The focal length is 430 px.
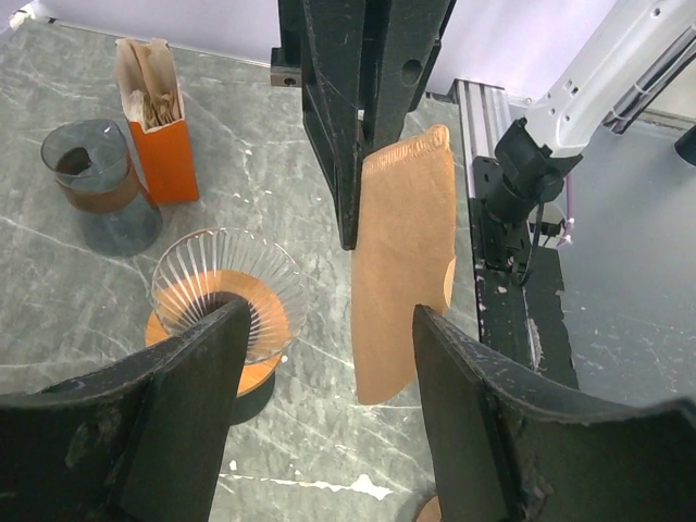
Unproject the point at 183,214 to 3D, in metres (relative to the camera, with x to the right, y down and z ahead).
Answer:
(-0.202, -0.060, 0.523)

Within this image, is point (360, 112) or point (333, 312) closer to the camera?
point (360, 112)

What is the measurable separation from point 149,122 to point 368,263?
0.366m

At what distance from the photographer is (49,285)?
451mm

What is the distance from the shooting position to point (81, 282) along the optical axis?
1.506 ft

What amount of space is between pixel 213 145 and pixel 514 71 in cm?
53.1

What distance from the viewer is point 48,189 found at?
0.510 metres

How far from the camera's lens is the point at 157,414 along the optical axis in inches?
3.19

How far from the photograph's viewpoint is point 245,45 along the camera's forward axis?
0.729 meters

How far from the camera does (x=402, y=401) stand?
0.452m

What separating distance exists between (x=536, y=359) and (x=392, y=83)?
0.433m

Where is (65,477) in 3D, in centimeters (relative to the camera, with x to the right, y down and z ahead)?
(-3.8, 2.9, 5.6)

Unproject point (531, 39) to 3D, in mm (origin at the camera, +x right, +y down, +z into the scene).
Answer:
(302, -367, 690)

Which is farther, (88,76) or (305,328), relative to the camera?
(88,76)

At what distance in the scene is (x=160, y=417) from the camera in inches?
3.23

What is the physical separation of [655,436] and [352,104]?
152 mm

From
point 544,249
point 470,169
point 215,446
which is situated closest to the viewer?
point 215,446

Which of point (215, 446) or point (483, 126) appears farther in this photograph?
point (483, 126)

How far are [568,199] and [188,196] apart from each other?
0.545 metres

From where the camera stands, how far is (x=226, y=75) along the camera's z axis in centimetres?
66.9

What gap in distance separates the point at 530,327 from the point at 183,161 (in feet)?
1.491

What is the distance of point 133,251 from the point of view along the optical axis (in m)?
0.482

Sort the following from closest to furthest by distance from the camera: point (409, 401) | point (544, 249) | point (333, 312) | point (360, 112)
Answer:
point (360, 112)
point (409, 401)
point (333, 312)
point (544, 249)
